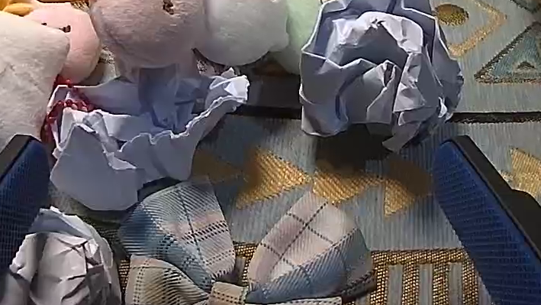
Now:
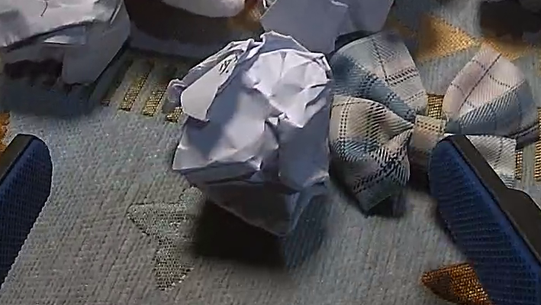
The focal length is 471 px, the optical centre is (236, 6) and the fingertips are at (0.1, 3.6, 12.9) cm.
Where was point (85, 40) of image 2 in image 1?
out of view
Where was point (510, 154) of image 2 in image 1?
out of view
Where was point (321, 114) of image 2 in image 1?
out of view
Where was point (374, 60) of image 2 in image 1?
[178, 214]
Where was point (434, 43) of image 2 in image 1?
[258, 182]
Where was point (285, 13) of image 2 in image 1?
[70, 173]
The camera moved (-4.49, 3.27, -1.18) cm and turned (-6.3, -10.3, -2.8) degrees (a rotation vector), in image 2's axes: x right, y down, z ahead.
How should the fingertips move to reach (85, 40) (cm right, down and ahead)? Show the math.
Match in image 1: out of view, so can't triangulate
Estimated depth ≈ 17.0 cm
Right of the camera ≈ -5.7 cm
Down from the camera ≈ 1.3 cm
From the fingertips = (right, down, depth) − fingertips = (-5.7, 1.3, 17.0) − (0.1, 3.6, 12.9) = (-5.8, -2.3, 4.1) cm
Between the fingers? no
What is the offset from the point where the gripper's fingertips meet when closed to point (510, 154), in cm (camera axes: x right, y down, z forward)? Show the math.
Match in image 1: out of view, so can't triangulate
Estimated depth ≈ 13.0 cm
Right of the camera ≈ 9.0 cm
Down from the camera ≈ 4.8 cm
From the fingertips = (right, down, depth) − fingertips = (9.0, 4.8, 13.0) − (0.1, 3.6, 12.9) = (8.9, 1.2, 0.1) cm
Between the fingers? no
